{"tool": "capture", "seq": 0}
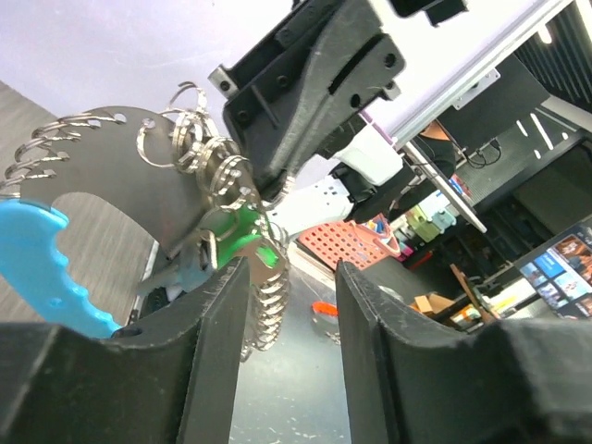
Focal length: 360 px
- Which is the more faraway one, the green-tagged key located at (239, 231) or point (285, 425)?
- point (285, 425)
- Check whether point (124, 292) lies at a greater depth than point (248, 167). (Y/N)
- Y
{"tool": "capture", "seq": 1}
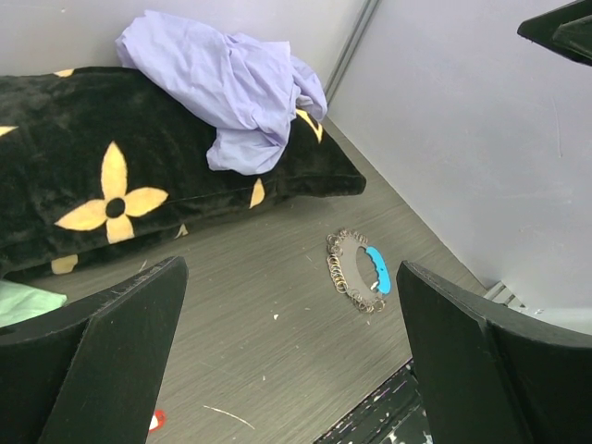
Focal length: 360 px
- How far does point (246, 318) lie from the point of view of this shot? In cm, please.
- approx. 61.6 centimeters
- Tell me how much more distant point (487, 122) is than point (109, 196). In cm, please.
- approx. 32.7 centimeters
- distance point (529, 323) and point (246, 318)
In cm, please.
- approx. 56.9 centimeters
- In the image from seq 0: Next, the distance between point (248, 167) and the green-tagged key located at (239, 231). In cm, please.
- approx. 2.8 centimeters
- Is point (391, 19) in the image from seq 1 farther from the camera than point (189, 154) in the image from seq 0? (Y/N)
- Y
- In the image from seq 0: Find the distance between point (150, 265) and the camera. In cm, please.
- approx. 55.8 centimeters
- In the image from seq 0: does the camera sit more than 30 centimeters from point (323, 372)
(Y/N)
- Y
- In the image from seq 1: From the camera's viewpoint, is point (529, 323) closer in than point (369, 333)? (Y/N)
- Y
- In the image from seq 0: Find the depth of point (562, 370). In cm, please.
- approx. 3.2 centimeters
